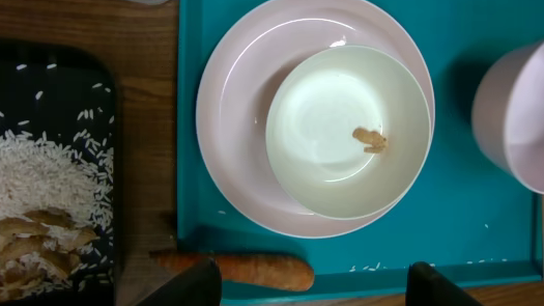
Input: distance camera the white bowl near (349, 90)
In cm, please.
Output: 26.8 cm
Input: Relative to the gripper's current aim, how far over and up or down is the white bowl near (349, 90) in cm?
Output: 2.8 cm to the right, 0.0 cm up
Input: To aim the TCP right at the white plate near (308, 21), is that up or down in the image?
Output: Up
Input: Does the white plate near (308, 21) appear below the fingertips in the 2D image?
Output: No
